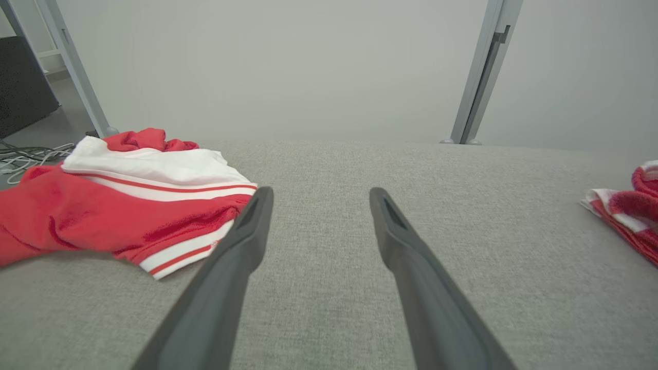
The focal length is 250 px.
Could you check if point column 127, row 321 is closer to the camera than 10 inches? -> yes
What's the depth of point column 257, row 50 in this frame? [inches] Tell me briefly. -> 22.2 inches or so.
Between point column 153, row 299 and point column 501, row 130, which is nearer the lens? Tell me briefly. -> point column 153, row 299
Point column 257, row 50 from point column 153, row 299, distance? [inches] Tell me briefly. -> About 21.7 inches apart.
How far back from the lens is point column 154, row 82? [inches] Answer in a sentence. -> I'd say 25.0 inches.
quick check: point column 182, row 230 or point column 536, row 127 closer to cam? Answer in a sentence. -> It's point column 182, row 230.
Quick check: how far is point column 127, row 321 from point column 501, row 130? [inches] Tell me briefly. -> ~29.7 inches
